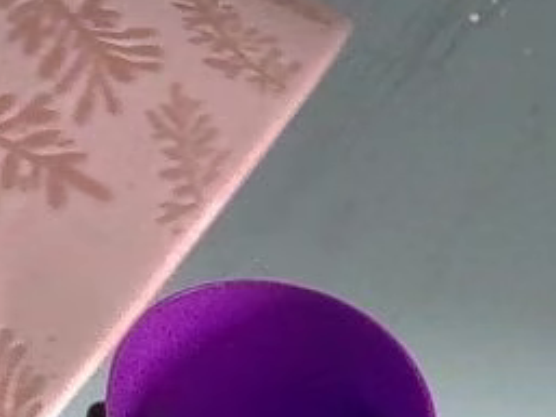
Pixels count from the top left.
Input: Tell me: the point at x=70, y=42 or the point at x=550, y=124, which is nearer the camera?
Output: The point at x=70, y=42
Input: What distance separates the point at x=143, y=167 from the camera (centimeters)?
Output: 10.1cm
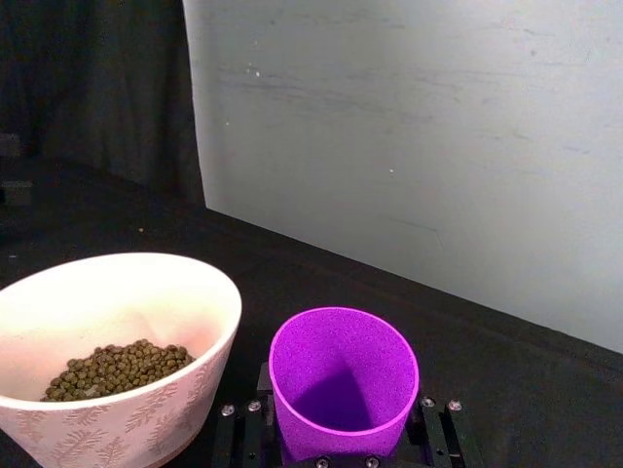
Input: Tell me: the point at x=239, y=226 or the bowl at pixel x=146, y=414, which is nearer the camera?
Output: The bowl at pixel x=146, y=414
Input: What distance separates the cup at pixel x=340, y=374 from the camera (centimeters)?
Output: 16.5cm
